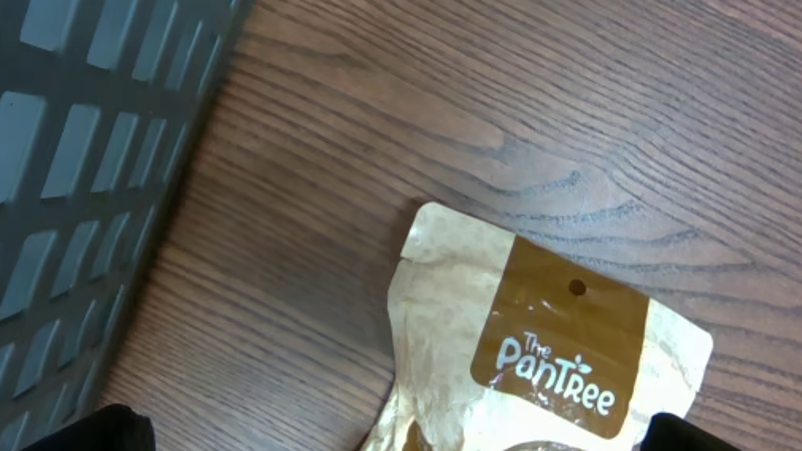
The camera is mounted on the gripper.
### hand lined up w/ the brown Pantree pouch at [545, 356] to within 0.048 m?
No.

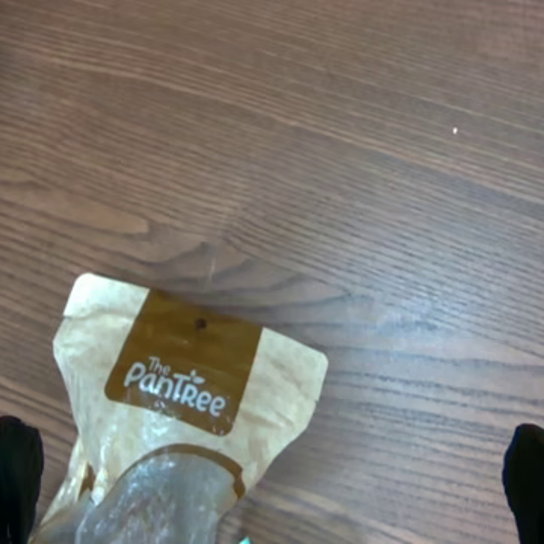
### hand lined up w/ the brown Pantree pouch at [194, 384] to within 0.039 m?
No.

